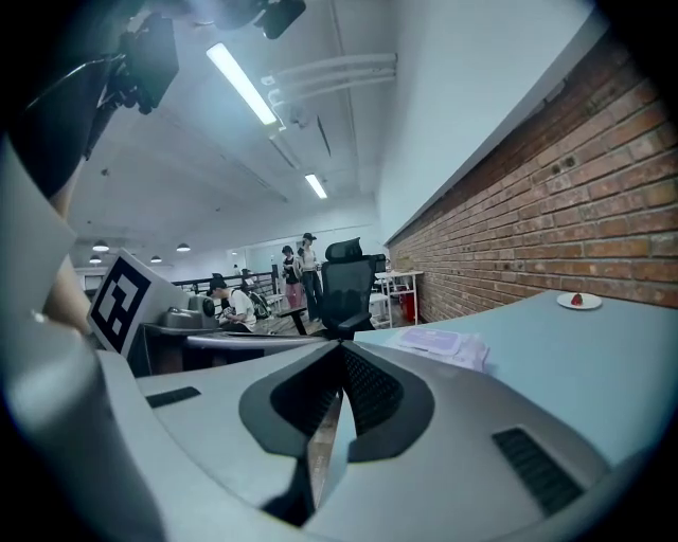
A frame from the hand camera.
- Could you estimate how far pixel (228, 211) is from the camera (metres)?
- roughly 4.73m
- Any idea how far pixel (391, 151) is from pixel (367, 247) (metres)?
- roughly 3.04m
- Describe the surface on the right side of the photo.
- It is a smooth, pale blue tabletop beside a wall.
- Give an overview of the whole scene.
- A wide fisheye view shows a gripper's dark-tipped jaws over a pale blue table in a bright indoor room. A small red item on a white plate and a pale purple pack sit on the table beside a brick wall. Behind them are a black office chair and several people in caps.
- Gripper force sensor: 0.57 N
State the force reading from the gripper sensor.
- 0.57 N
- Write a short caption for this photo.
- Gripper's view of a table in an office
